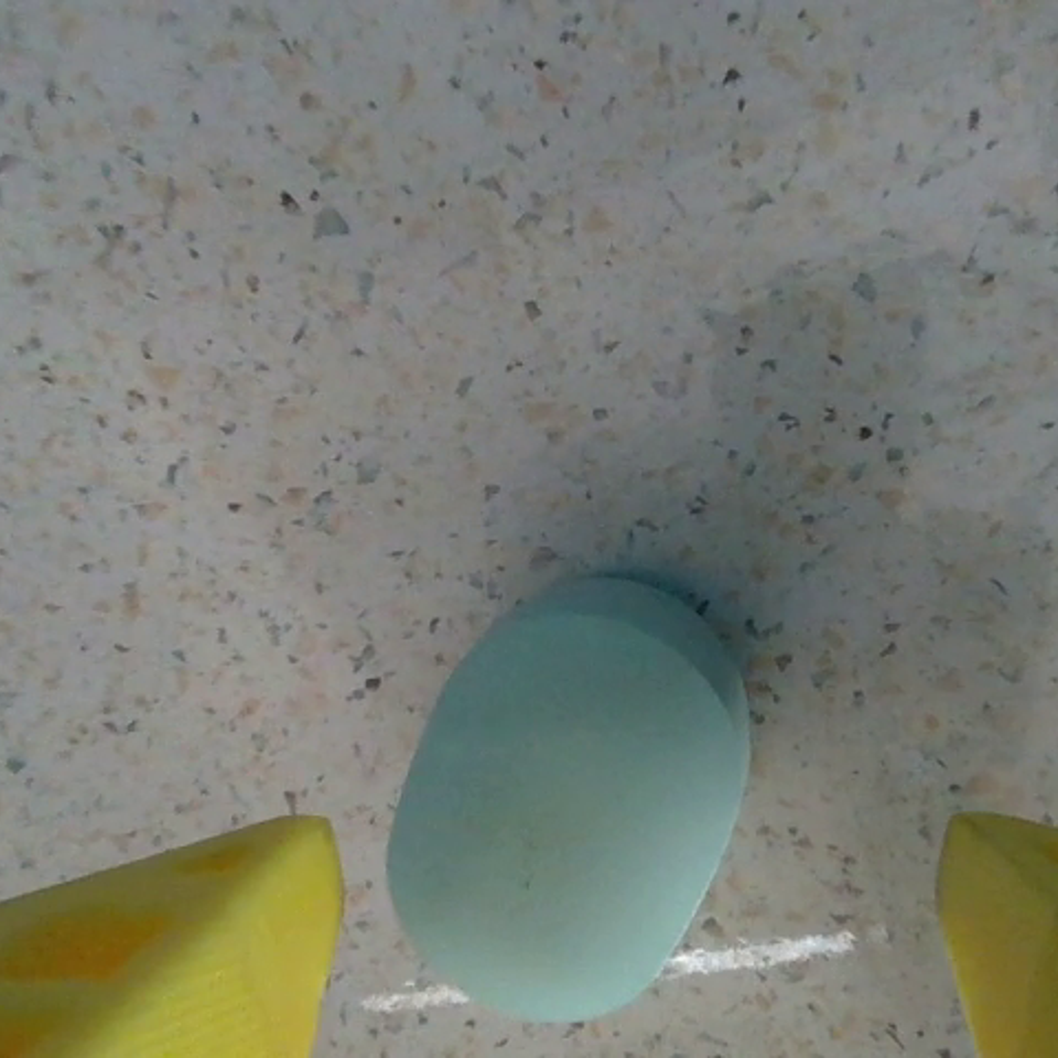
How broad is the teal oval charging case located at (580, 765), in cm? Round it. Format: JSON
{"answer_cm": 4}
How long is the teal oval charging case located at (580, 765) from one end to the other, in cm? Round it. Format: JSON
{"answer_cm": 6}
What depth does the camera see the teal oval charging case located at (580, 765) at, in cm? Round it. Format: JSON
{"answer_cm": 10}
